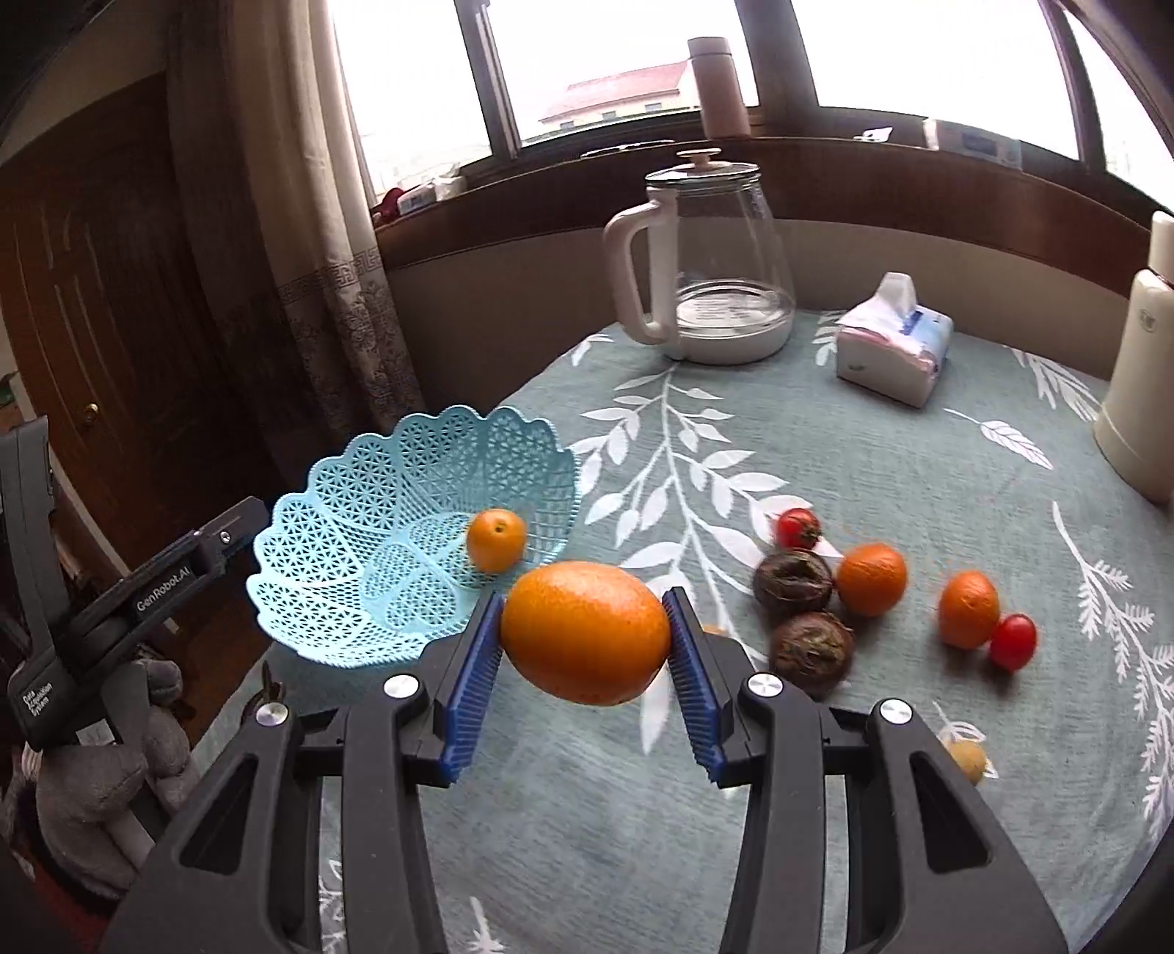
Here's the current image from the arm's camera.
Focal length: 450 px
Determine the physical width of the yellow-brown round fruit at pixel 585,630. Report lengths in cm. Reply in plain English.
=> The yellow-brown round fruit at pixel 585,630 measures 4.1 centimetres across.
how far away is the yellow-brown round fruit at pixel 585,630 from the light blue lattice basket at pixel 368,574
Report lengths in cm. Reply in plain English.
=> A straight line from the light blue lattice basket at pixel 368,574 to the yellow-brown round fruit at pixel 585,630 would be 23.6 centimetres long.
